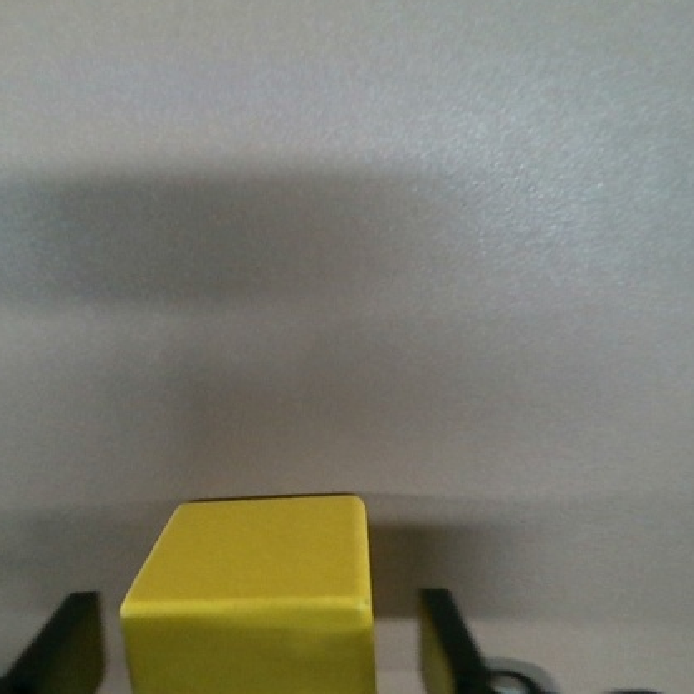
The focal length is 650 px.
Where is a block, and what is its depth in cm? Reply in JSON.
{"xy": [249, 601], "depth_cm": 12.3}
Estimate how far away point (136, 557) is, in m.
0.176
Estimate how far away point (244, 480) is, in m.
0.169
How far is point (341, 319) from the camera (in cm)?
15.7
